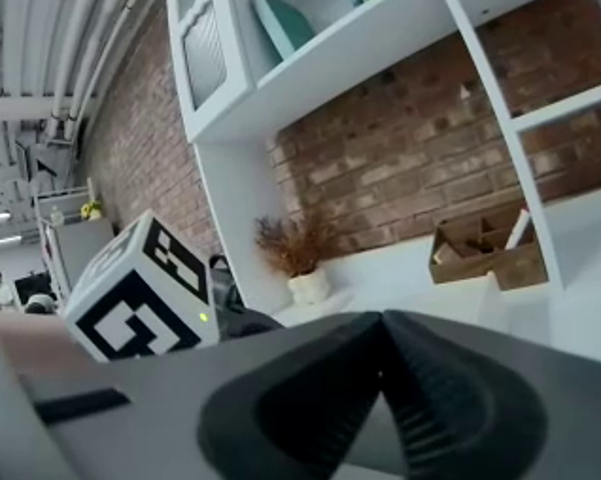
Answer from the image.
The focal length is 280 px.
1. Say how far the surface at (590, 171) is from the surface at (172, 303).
My estimate is 71.9 centimetres.
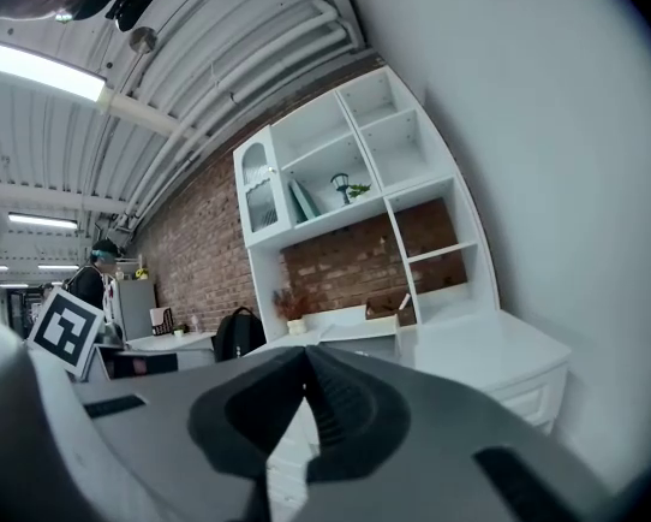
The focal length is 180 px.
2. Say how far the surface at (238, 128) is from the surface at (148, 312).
My estimate is 248.9 centimetres.
